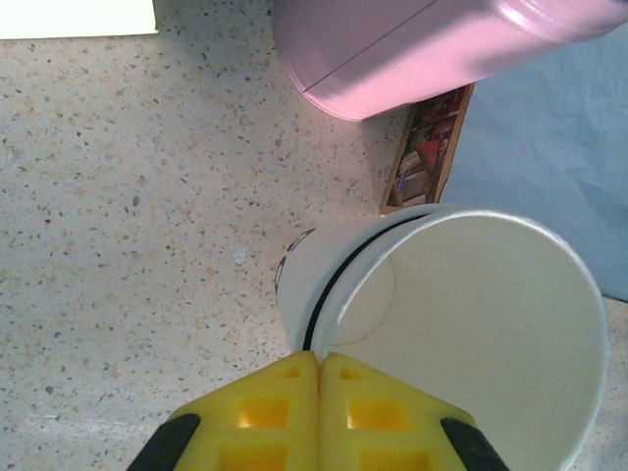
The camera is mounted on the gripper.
Please identify which of the point at <460, 189> and the point at <499, 340> is nearest the camera. Answer in a sentence.
Answer:
Looking at the point at <460, 189> and the point at <499, 340>, the camera sits closer to the point at <499, 340>.
Which is more close to camera, the point at <45, 329> or the point at <609, 288>? Answer in a sentence.
Answer:
When the point at <45, 329> and the point at <609, 288> are compared by distance to the camera, the closer is the point at <45, 329>.
Please verify whether the lens is less than 0.2 meters from the point at <525, 118>. Reply YES or NO.
Answer:
NO
Say which is more distant from the camera: the point at <496, 444> or the point at <58, 448>. Answer in a sentence.
Answer:
From the camera's viewpoint, the farther of the point at <496, 444> and the point at <58, 448> is the point at <58, 448>.
How far would I have to move to get from the point at <499, 340> to the point at <460, 189> in a straight line? Answer in a sentence.
Answer:
The point at <499, 340> and the point at <460, 189> sit about 0.130 meters from each other.
